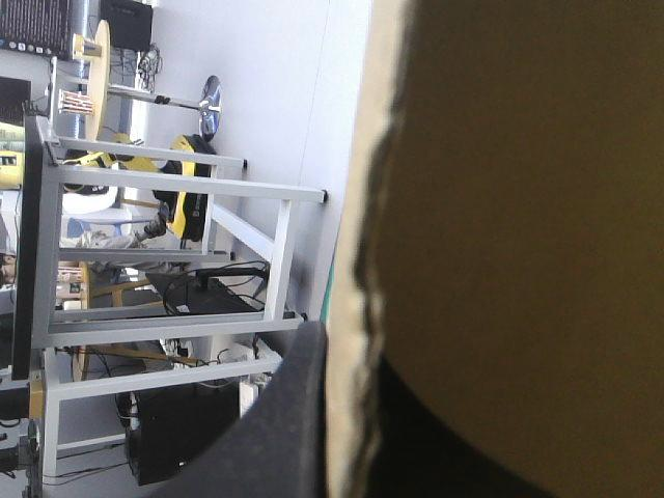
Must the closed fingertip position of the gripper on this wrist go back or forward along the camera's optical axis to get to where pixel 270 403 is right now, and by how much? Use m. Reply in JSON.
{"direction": "back", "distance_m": 0.037}

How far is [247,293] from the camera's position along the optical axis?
2.786 meters

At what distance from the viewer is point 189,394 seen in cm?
227.3

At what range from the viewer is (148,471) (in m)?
2.201

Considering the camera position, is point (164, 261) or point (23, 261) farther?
point (164, 261)

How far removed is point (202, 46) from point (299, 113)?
1763mm

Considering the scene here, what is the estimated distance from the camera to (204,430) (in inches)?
91.65

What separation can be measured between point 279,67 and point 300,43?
0.235 meters

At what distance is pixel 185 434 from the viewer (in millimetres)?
2275

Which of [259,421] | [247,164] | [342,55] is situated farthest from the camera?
[247,164]

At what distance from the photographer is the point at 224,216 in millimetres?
3114

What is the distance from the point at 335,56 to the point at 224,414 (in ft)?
5.582

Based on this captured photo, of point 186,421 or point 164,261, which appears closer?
point 186,421

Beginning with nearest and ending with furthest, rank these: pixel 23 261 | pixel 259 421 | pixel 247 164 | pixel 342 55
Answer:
pixel 259 421 < pixel 23 261 < pixel 342 55 < pixel 247 164

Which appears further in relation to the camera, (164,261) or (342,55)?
(164,261)

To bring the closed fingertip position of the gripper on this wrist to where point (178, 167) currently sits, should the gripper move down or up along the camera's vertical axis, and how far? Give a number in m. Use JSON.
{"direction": "up", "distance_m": 0.424}

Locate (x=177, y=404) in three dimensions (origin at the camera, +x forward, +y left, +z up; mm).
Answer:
(2248, 652, -787)

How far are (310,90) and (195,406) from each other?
1.544 m

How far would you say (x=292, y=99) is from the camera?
2.630 meters

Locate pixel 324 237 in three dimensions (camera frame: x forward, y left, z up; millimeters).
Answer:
(2265, 17, -60)

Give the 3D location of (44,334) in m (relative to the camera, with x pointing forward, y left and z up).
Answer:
(1.836, 1.004, -0.394)

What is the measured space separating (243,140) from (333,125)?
108.5 cm

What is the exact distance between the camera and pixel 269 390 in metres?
0.086

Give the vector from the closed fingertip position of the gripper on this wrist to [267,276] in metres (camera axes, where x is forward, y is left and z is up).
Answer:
(2.554, 0.319, -0.246)

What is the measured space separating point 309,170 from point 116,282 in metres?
1.788

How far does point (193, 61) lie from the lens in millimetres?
4085

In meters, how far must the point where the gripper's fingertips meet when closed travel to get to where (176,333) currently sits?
2.092
